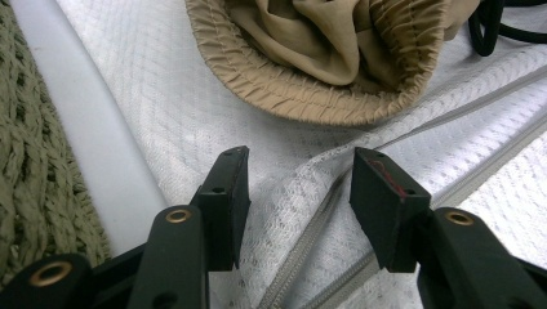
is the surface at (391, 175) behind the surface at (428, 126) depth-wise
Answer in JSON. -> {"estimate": false}
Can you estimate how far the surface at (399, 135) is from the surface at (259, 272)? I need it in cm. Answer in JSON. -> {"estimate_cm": 10.6}
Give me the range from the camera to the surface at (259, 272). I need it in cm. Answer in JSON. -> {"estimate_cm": 10.6}
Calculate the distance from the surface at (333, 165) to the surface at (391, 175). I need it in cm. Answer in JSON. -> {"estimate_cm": 5.4}
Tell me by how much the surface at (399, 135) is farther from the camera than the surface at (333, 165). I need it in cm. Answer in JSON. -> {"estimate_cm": 2.1}
